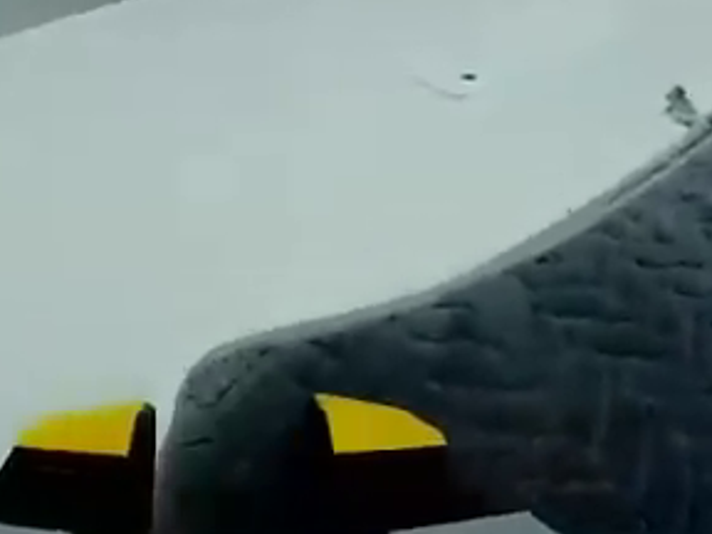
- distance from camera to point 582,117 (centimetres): 30.0
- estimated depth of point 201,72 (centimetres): 38.8
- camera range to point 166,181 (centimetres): 26.5
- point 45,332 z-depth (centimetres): 18.1
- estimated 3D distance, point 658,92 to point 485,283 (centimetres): 25.4
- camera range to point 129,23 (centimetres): 55.0
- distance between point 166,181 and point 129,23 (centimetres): 41.9
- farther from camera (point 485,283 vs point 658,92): point 658,92
